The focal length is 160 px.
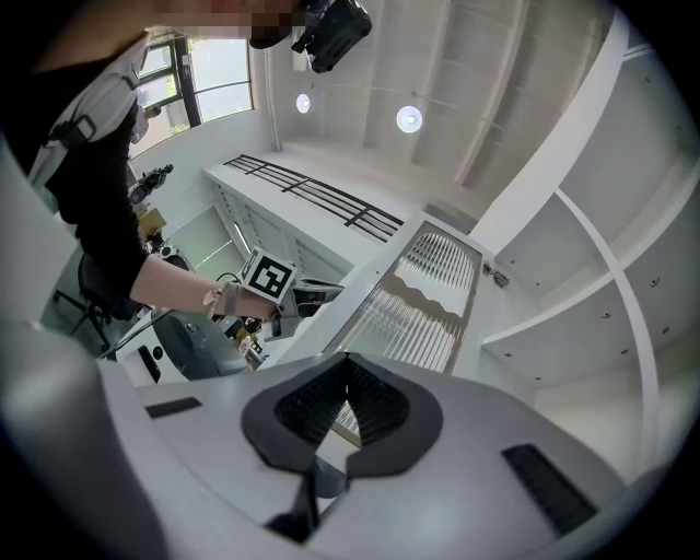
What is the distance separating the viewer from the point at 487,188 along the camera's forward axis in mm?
2899

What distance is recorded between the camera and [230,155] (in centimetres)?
352.2

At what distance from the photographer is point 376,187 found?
128.18 inches

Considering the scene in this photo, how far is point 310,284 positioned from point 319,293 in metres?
0.027

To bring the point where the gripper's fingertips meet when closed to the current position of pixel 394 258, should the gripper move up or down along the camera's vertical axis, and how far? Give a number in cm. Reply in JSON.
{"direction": "up", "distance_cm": 8.9}

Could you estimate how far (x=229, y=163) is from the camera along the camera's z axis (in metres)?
3.559

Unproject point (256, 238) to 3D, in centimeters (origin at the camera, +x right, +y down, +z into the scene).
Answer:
(-245.3, -89.1, 386.1)

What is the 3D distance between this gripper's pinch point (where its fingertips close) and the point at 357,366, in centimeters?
2.0

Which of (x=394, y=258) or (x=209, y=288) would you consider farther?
(x=394, y=258)

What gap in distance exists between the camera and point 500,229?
98.0 centimetres

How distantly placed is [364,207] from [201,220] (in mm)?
4711

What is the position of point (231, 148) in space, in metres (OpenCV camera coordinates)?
(-3.417, -3.556, 3.382)

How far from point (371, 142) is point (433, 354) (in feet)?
15.316

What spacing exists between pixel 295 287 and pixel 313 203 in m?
2.717

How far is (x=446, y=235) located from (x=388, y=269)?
0.251 meters

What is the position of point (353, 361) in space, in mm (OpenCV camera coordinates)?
(1, 53, 93)

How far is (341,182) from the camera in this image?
3250mm

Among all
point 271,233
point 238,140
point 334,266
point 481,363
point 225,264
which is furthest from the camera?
point 225,264

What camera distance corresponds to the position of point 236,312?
248 millimetres

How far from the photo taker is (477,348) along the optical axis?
27.3 centimetres

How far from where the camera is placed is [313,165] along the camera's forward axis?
3622 millimetres

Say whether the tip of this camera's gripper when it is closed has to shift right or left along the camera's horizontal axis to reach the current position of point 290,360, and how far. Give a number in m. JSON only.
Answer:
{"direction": "left", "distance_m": 0.094}

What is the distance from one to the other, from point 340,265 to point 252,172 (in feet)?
11.183

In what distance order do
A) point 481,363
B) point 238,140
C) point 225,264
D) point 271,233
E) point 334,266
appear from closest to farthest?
point 481,363 < point 334,266 < point 271,233 < point 238,140 < point 225,264

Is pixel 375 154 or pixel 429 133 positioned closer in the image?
pixel 429 133

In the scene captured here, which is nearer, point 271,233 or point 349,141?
point 271,233

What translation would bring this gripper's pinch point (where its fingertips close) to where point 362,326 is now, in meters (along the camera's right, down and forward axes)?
(0.026, 0.043, 0.184)
